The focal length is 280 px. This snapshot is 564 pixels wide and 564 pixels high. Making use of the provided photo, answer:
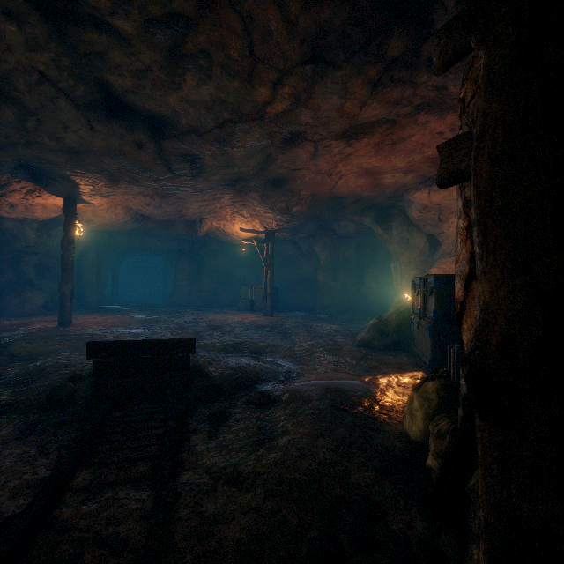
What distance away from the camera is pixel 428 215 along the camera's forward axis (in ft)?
33.9

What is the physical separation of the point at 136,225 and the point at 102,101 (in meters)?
10.9

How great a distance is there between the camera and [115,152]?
665cm

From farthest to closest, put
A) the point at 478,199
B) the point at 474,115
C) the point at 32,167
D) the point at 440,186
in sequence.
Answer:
the point at 32,167 > the point at 440,186 > the point at 474,115 > the point at 478,199

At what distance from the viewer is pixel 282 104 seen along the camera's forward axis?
17.0 ft

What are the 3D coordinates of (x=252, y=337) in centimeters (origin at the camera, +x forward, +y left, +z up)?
(847, 89, -168)

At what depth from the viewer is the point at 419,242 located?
11.8 meters

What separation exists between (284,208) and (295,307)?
1163cm

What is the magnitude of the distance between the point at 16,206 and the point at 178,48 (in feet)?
38.2

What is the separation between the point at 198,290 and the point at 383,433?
20.9 meters

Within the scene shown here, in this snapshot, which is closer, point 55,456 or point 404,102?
point 55,456

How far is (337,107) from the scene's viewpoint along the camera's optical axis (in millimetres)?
5164

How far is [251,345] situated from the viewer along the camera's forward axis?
7246 mm

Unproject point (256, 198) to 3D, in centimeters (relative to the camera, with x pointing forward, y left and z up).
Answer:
(1038, 96, 307)

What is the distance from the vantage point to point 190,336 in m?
8.62

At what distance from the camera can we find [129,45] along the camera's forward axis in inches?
163

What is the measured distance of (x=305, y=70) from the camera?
4.36 meters

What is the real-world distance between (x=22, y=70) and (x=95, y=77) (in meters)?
0.99

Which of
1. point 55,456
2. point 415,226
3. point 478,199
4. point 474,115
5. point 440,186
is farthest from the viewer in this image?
point 415,226

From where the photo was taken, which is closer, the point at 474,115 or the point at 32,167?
the point at 474,115

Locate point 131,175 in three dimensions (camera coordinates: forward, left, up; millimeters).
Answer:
(7852, 4183, 2957)

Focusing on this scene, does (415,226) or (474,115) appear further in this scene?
(415,226)

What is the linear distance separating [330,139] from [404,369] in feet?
16.7
